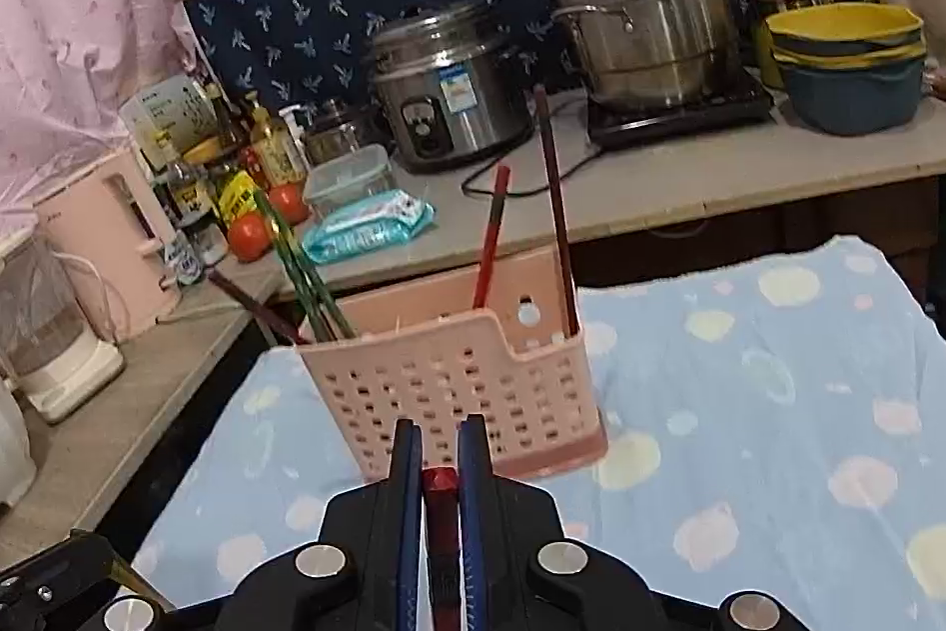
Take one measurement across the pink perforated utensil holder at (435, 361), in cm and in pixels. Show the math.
Physical span ≈ 17.8 cm
Edges: (333, 414), (586, 351)
Span in pixels = √((586 − 333)² + (414 − 351)²) = 261 px
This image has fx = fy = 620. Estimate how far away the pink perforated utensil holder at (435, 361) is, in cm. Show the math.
Depth = focal length × physical span / span in pixels = 620 × 17.8 / 261 = 42.3 cm
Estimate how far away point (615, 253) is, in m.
0.803
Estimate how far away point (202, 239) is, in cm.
103.3
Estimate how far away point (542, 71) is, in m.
1.222
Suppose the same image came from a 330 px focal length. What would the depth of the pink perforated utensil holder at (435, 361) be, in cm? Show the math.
Depth = focal length × physical span / span in pixels = 330 × 17.8 / 261 = 22.5 cm
